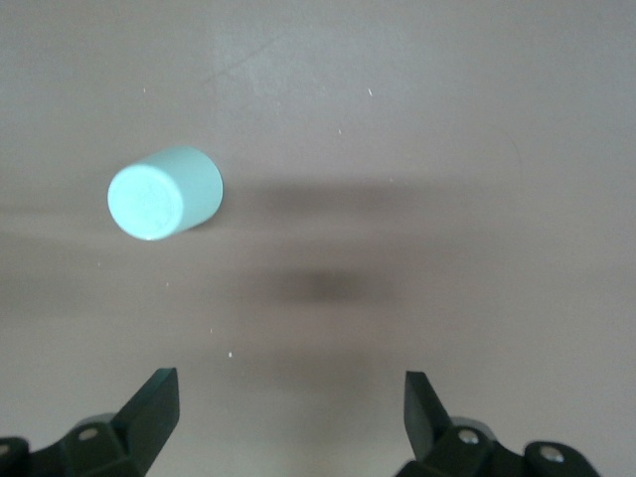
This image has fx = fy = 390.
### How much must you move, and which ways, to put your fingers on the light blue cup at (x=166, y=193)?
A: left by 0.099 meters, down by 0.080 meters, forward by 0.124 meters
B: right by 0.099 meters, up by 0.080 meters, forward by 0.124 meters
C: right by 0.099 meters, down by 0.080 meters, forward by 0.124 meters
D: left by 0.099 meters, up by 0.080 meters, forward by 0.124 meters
D

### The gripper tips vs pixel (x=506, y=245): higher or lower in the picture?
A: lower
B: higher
A

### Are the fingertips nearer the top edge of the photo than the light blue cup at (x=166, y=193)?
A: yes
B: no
B

